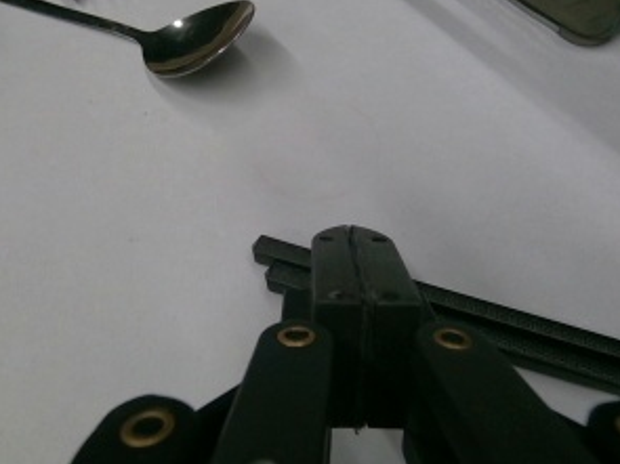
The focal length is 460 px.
Between the spot at (213, 229) and the spot at (408, 330), the one lying at greater depth is the spot at (213, 229).
Looking at the spot at (194, 133) and the spot at (24, 339), the one further back is the spot at (194, 133).
Measured in 3D, the distance from the spot at (213, 229) to the spot at (417, 179) is 6 cm.
The camera's distance to the spot at (320, 158) comes out to 14 cm.
By my estimate, the spot at (99, 227) is 13 cm from the camera.
The camera sees the spot at (417, 179) at a depth of 13 cm.
